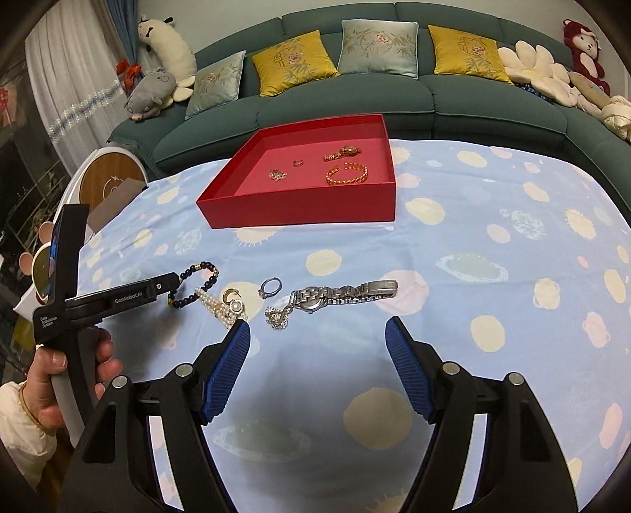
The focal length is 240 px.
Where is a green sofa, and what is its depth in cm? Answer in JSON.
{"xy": [394, 91], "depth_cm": 72.9}
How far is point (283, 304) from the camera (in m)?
0.21
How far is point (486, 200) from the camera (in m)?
0.24
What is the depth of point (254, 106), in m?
0.93
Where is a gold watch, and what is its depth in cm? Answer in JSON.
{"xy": [342, 152], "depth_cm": 36.9}
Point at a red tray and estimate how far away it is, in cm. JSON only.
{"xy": [296, 215], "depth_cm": 27.0}
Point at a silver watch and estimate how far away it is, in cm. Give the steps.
Location: (343, 295)
Edges: (266, 316), (393, 280)
Size in the image = √((393 − 266)² + (316 − 280)²) = 132 px
Physical size ≈ 11.6 cm
Depth = focal length × physical size ÷ size in the image = 240 × 11.6 ÷ 132 = 21.1 cm
